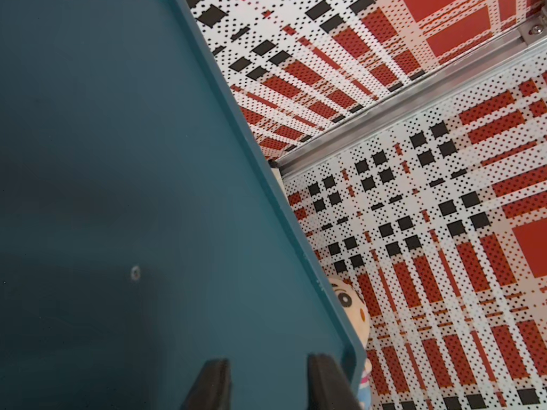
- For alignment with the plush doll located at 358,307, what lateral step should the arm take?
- right by 13.0cm
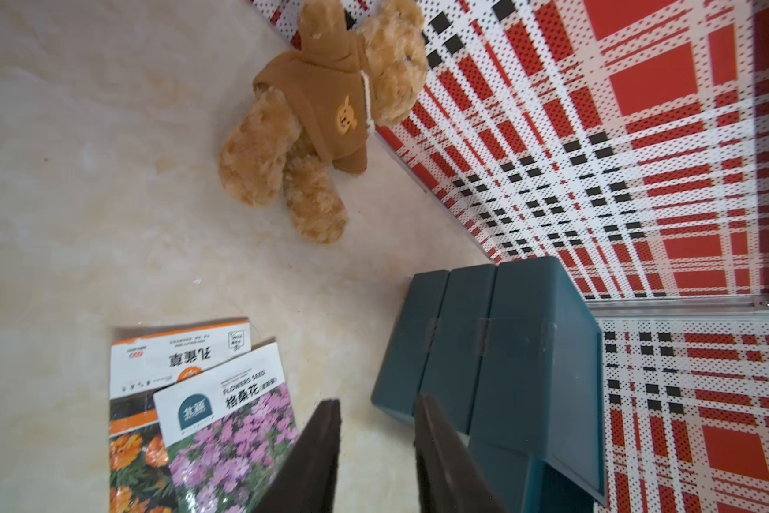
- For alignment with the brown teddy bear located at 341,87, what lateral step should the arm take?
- left by 3.5cm
